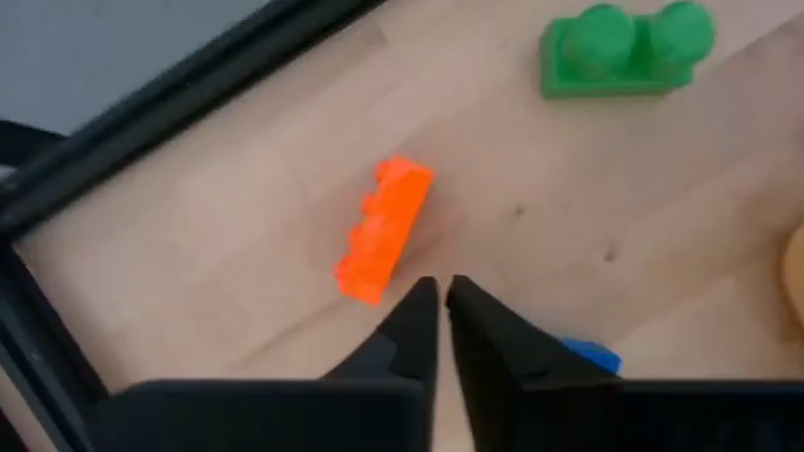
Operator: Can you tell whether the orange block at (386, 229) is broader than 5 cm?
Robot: no
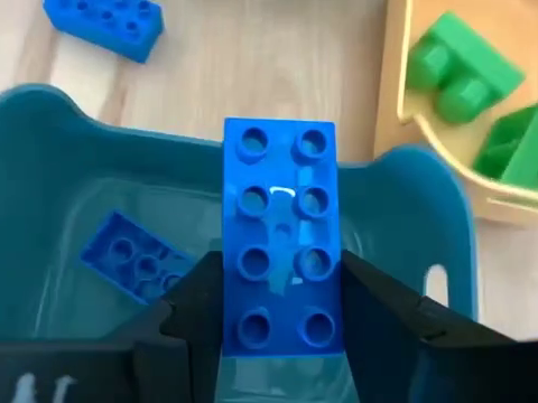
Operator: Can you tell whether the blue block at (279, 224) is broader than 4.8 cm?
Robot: no
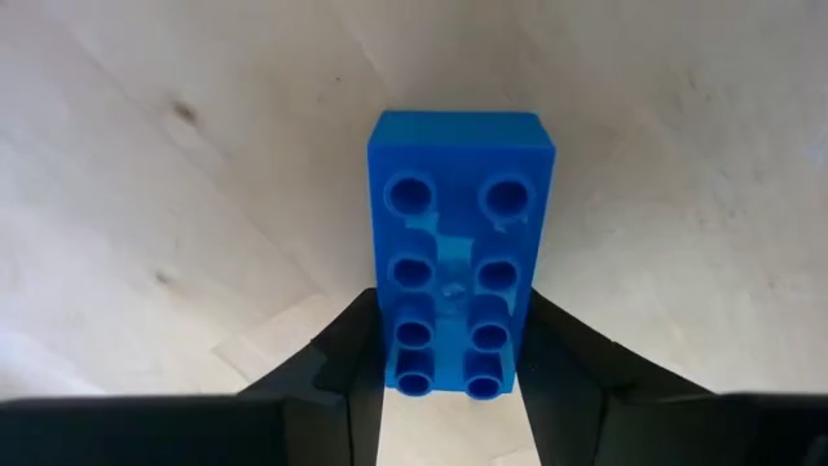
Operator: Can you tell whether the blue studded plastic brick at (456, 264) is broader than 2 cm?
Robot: yes
